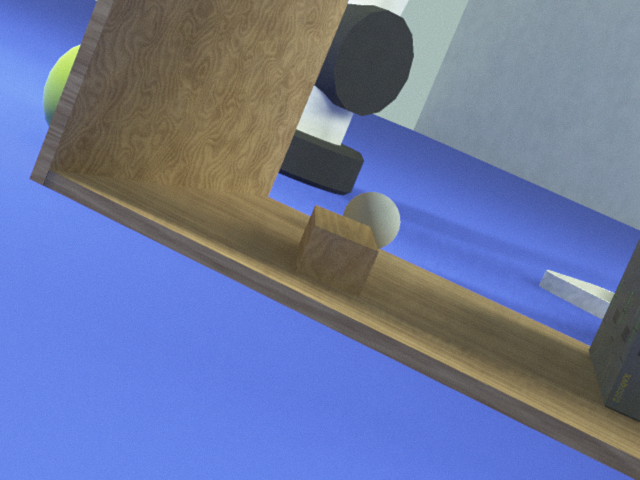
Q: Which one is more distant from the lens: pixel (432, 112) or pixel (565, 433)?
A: pixel (432, 112)
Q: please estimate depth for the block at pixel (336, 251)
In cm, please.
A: 45.9 cm
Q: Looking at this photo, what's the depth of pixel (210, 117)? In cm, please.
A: 55.9 cm
